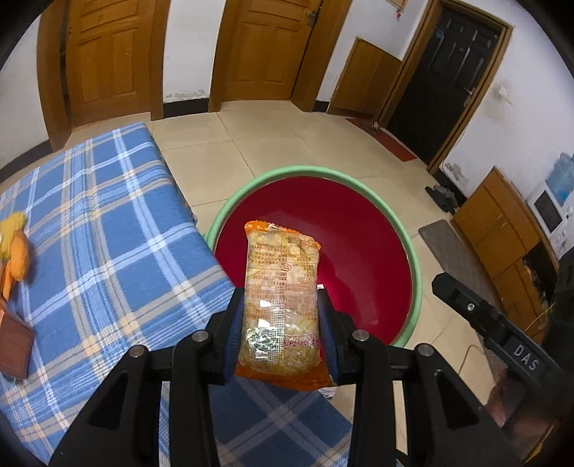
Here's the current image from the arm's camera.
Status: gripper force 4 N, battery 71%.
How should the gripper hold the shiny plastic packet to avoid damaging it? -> Grip it gently so the packet doesn't burst and its contents aren't crushed.
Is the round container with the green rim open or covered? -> It is open at the top, with its dark red inside showing.
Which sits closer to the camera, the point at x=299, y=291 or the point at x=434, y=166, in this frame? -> The point at x=299, y=291.
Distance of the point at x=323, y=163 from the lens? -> 1.328 meters.
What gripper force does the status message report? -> 4 N
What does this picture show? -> A black gripper holds a shiny orange-edged packet in front of a round green-rimmed container, beside a blue plaid cloth in a room with wooden doors.
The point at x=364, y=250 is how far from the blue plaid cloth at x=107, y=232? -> 0.323 meters.
